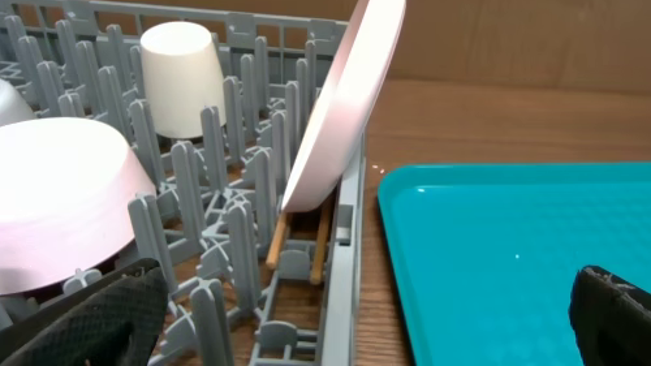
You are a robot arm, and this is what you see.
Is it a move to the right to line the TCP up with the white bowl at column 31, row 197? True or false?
False.
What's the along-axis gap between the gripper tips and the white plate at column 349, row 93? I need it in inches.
5.1
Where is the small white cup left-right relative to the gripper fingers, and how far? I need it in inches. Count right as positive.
-6.1
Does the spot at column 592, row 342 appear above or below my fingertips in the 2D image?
Below.
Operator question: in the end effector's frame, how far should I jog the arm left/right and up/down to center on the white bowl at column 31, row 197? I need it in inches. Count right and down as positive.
[-6.7, 1.9]
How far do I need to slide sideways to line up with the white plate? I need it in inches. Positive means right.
-0.4
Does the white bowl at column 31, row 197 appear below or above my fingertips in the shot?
Above.
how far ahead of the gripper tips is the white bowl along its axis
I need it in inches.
4.0
